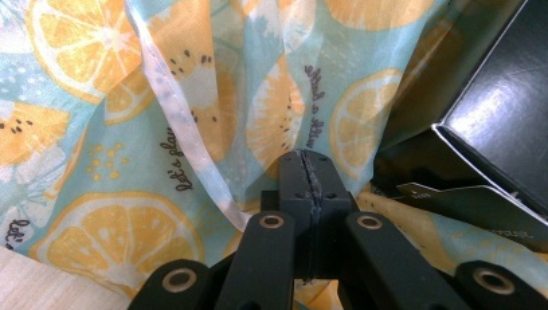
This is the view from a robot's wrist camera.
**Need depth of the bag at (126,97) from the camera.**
0.088 metres

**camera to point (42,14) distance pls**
0.101 metres

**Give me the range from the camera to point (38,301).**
0.101 metres

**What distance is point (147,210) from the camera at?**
0.093 metres

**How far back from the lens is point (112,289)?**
0.094 metres

